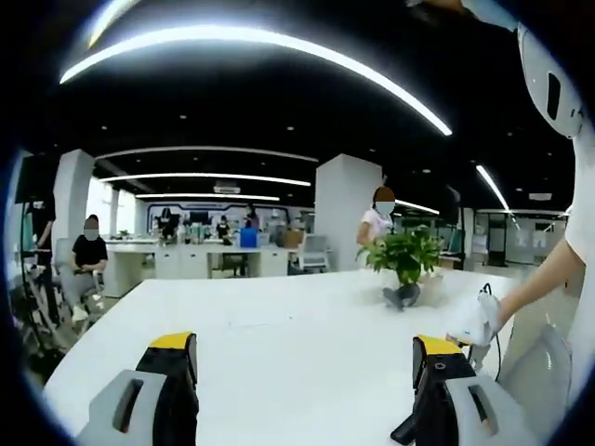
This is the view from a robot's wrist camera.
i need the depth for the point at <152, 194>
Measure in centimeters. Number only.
417.9
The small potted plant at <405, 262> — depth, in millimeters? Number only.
735
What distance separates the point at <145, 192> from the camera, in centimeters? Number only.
408.7
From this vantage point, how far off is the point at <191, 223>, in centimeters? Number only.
461.4
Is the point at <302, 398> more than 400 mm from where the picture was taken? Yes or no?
no
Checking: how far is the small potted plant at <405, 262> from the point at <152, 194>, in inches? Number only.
239.2
